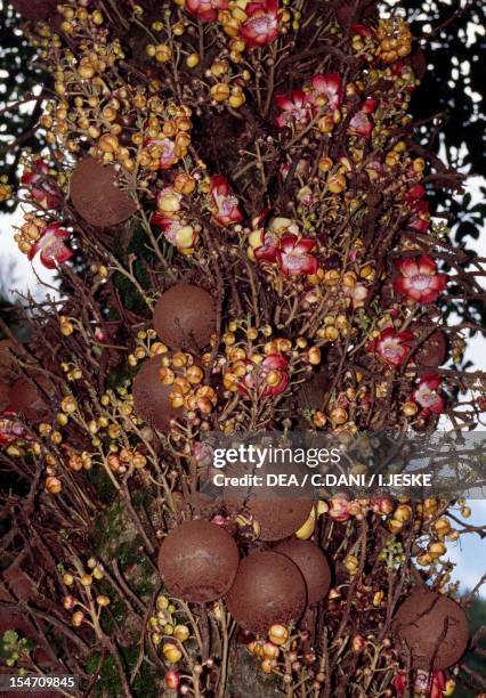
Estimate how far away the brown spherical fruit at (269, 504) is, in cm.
140.5
